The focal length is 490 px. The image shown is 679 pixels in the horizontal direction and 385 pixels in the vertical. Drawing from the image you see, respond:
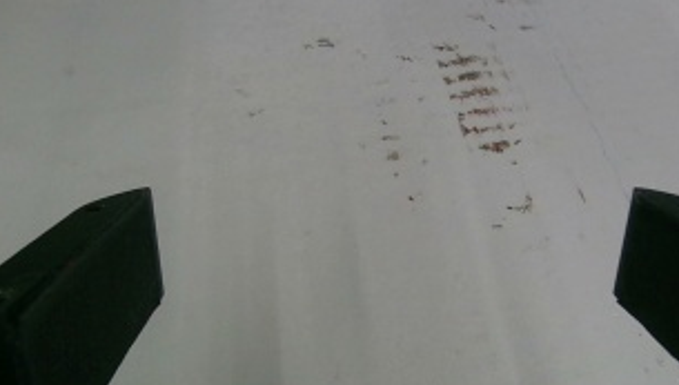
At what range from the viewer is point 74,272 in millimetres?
67

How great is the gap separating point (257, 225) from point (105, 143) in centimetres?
7.5

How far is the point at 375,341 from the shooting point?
0.19 meters

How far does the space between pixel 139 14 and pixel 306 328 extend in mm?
178

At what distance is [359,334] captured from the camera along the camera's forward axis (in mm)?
189

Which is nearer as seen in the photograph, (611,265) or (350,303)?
(350,303)

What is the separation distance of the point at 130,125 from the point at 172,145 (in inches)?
0.84

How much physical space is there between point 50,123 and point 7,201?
1.51 inches

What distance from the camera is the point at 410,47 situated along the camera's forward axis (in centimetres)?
26.4

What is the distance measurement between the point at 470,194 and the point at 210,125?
0.409 feet

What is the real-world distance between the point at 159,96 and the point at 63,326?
0.581 ft

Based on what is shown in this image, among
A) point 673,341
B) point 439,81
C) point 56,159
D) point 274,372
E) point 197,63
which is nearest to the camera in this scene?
point 673,341

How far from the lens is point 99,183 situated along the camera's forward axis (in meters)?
0.20

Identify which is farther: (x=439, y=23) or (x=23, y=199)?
(x=439, y=23)

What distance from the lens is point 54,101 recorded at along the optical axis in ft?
0.70

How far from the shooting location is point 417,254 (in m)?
0.21

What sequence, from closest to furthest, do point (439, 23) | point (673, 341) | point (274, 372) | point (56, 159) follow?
point (673, 341) < point (274, 372) < point (56, 159) < point (439, 23)

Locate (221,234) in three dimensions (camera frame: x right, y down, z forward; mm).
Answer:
(-48, 17, 199)

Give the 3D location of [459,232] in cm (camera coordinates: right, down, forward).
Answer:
(5.4, 1.8, 21.7)

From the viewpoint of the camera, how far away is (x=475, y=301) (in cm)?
20.3

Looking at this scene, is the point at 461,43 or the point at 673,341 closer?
the point at 673,341

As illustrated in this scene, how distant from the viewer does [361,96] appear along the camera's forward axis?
24.3 cm

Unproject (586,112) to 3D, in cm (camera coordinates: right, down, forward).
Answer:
(13.6, -4.4, 26.3)
